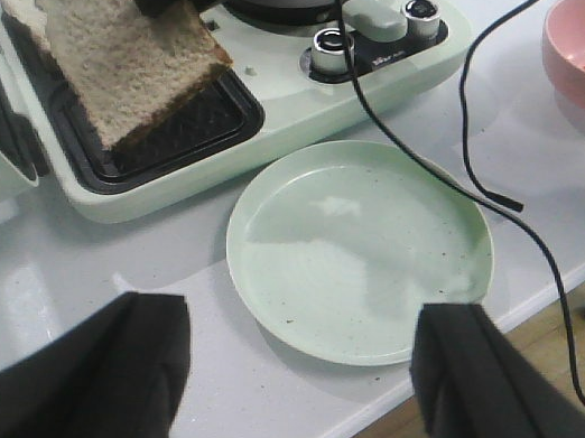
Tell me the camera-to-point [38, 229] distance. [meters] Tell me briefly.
About 0.424 m.
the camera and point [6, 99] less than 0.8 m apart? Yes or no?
yes
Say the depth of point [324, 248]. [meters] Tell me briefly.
0.402 m from the camera.
